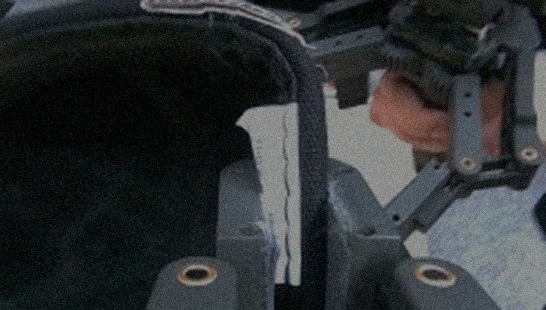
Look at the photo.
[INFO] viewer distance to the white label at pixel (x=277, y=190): 94 millimetres
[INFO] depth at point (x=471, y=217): 1263 millimetres
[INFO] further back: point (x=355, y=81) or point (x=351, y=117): Point (x=351, y=117)
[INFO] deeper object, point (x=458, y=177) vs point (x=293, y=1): Point (x=293, y=1)
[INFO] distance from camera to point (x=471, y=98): 204 millimetres
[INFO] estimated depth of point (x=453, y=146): 194 millimetres
